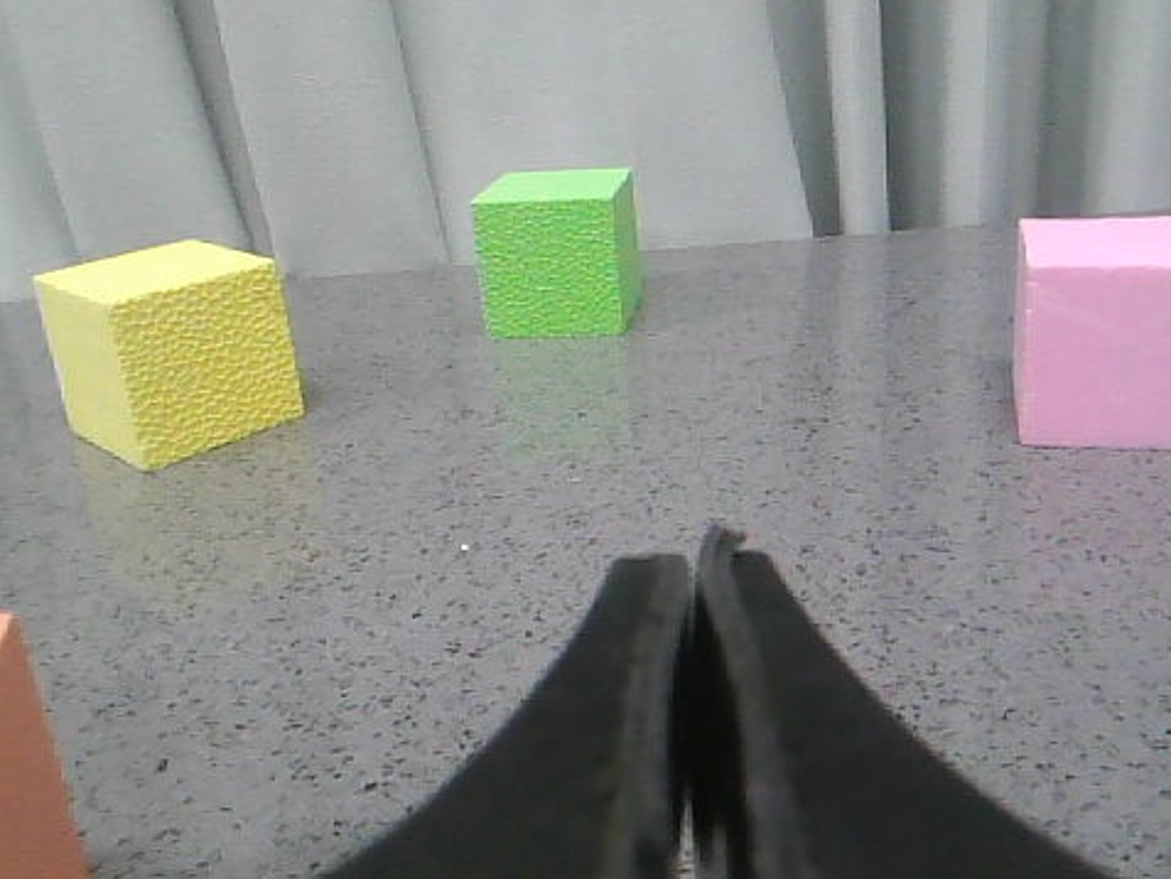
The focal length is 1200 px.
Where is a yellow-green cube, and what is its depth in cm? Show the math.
Pixel: (173, 347)
Opposite edges: (59, 380), (286, 326)
Apparent size = √((286 - 59)² + (380 - 326)²) = 233 px
Physical size ≈ 8.1 cm
Distance = focal length · physical size / apparent size = 1200 · 8.1 / 233 = 41.7 cm
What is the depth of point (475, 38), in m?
0.61
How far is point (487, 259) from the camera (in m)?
0.51
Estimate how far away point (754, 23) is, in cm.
61.4
